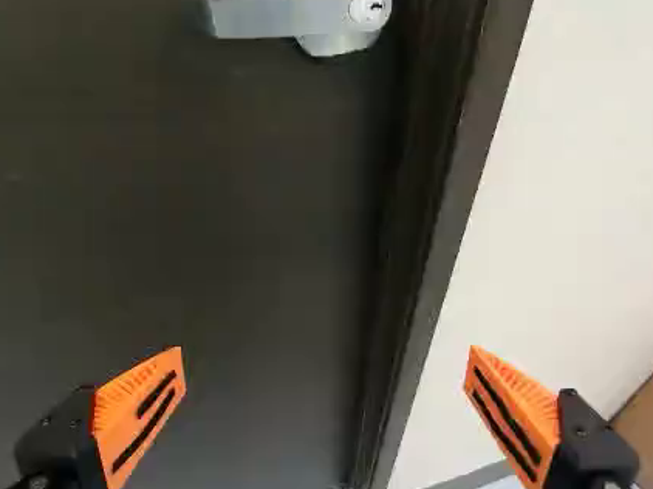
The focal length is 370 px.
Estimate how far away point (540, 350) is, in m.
0.622
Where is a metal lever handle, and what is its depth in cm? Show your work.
Pixel: (344, 6)
Opposite edges: (207, 16), (390, 3)
Apparent size = sqrt((390 - 207)^2 + (16 - 3)^2) = 183 px
True size ≈ 11.9 cm
Depth = focal length * true size / apparent size = 370 * 11.9 / 183 = 24.1 cm
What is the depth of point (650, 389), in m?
0.830
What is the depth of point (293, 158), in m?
0.358
